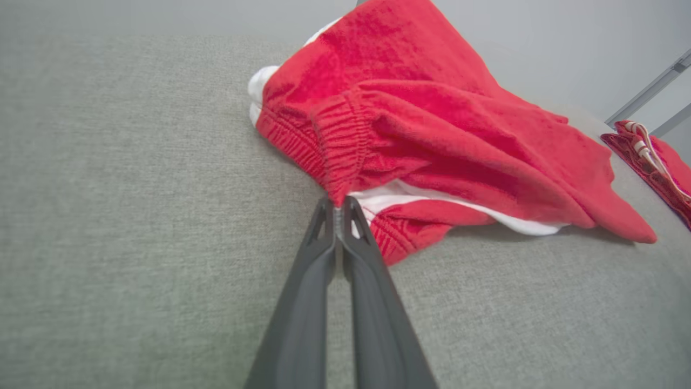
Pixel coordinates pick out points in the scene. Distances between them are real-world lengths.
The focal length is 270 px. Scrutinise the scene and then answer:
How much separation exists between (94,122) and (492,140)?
22.7 cm

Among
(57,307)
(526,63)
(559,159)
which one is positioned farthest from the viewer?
(526,63)

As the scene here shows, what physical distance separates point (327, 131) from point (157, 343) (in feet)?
0.351

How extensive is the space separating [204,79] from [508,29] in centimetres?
74.7

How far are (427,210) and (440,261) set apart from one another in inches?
1.30

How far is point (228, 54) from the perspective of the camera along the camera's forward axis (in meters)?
0.231

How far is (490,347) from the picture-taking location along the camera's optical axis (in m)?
0.128

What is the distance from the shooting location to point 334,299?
118mm

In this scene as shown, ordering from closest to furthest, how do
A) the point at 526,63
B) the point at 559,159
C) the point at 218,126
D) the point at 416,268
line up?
the point at 416,268
the point at 218,126
the point at 559,159
the point at 526,63

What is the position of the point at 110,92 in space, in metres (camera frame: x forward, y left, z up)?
(0.163, 0.148, 0.058)

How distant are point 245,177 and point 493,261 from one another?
0.153 meters

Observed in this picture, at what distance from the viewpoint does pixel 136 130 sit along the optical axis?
147 millimetres

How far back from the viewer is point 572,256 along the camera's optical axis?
180 millimetres

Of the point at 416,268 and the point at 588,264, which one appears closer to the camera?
the point at 416,268

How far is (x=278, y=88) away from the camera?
0.145 m

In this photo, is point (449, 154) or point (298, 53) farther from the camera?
point (298, 53)

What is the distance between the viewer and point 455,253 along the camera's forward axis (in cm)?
15.3

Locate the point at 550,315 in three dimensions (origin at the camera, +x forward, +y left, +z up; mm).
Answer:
(148, -118, -76)

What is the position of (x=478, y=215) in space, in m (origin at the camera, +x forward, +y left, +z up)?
(0.148, -0.075, -0.018)

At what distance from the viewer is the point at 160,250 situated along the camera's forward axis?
112 mm

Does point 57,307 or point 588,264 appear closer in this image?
point 57,307

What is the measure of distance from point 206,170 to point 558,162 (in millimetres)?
239

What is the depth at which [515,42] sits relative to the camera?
0.680 meters
